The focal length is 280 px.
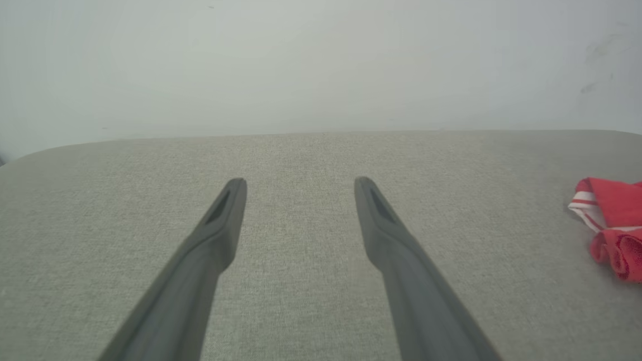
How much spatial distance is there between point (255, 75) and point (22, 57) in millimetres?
452

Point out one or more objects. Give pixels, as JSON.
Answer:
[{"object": "garment", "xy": [627, 226]}]

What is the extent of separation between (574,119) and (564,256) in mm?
677

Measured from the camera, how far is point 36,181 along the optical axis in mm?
295

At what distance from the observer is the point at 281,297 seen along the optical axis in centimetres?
19.0

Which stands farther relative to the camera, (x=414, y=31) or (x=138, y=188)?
(x=414, y=31)

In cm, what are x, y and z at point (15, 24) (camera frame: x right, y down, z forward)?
(-55.8, -28.4, 43.3)

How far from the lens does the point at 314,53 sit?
20.69 inches

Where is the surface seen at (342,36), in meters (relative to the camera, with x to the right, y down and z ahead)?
(0.041, -0.278, 0.513)

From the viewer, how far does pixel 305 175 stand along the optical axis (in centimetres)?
30.9

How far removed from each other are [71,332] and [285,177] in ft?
0.681

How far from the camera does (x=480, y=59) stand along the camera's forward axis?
0.569 m

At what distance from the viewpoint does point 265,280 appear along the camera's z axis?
0.653 feet

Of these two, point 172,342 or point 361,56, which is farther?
point 361,56

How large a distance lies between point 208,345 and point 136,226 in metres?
0.134

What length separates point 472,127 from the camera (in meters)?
0.658

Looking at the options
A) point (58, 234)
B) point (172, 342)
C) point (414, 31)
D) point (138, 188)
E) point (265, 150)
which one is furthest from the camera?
point (414, 31)

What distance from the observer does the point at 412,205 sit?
270mm
